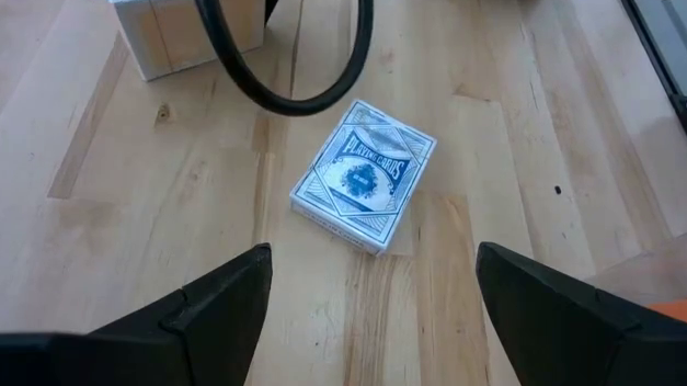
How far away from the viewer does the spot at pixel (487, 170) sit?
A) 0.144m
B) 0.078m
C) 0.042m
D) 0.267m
D) 0.267m
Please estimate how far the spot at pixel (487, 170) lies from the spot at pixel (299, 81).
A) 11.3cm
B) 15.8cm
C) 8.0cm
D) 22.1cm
B) 15.8cm
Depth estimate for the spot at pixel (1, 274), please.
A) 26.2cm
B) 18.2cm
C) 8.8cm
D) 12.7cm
B) 18.2cm
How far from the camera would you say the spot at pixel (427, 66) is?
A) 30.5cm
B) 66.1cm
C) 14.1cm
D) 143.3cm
A) 30.5cm
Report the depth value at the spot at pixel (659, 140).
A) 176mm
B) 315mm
B) 315mm
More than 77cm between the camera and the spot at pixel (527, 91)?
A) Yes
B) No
B) No
